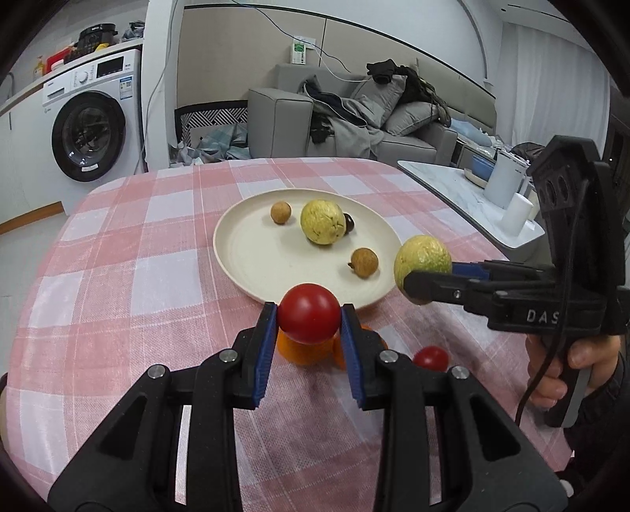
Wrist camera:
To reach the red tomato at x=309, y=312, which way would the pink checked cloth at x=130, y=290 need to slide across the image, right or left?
Right
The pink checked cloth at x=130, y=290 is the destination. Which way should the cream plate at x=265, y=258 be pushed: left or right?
Left
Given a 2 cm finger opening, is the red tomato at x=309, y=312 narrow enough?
No
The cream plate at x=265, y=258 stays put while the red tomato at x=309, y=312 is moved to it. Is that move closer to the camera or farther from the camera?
Farther
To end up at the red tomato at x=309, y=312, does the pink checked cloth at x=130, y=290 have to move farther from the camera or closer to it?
Closer
